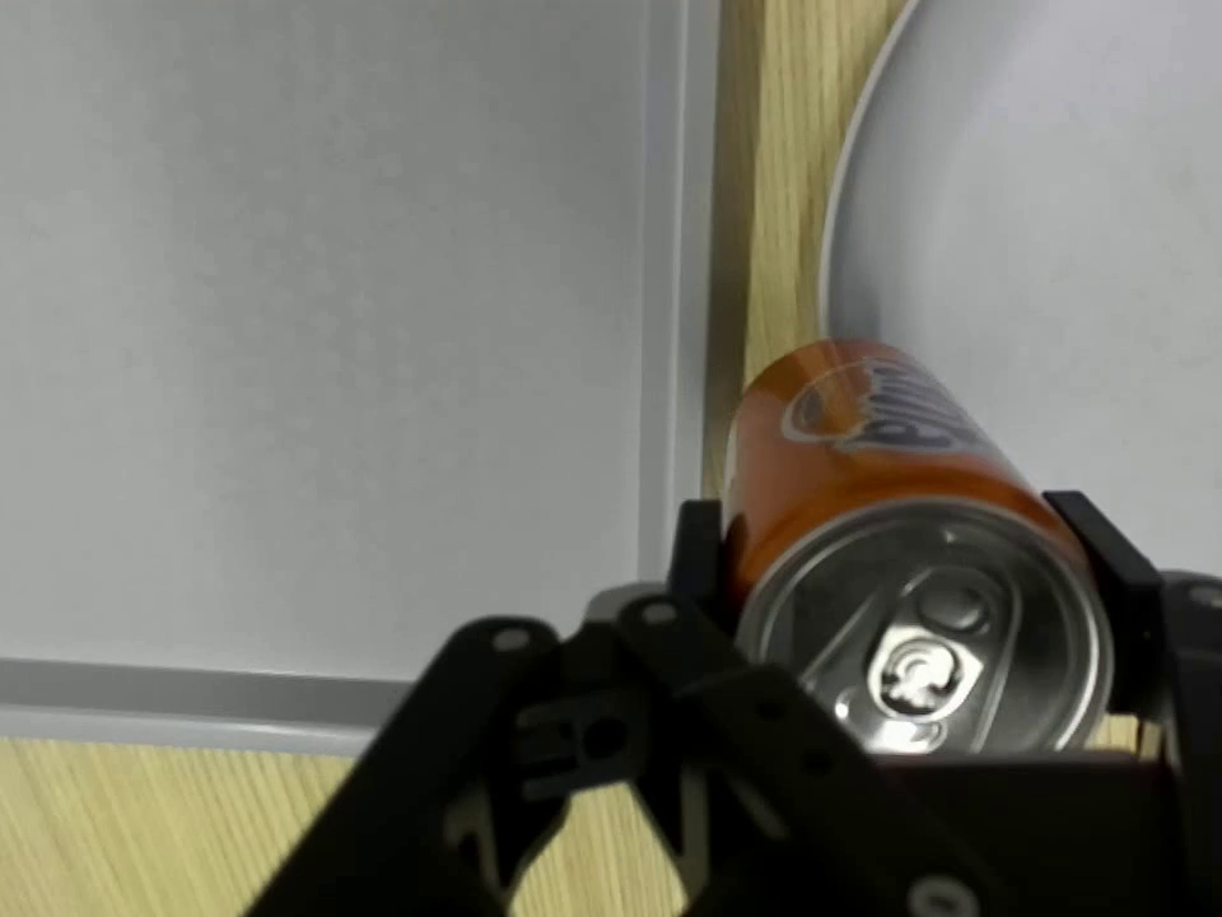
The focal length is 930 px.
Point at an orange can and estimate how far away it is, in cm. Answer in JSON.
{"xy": [914, 594], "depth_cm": 13.8}
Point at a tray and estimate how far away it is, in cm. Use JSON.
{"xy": [298, 320], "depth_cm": 27.3}
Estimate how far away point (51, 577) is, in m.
0.31
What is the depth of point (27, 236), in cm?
26.8
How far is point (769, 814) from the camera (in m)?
0.08
